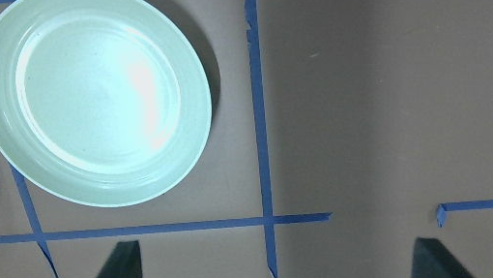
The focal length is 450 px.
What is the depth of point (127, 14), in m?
0.36
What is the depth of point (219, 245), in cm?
46.4
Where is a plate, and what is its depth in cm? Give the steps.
Location: (93, 90)
Opposite edges: (7, 8), (179, 180)
Apparent span = sqrt((179 - 7)^2 + (180 - 8)^2) = 243 px
Actual span ≈ 19.5 cm
Depth = focal length * actual span / apparent span = 450 * 19.5 / 243 = 36.1 cm
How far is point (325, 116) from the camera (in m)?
0.40
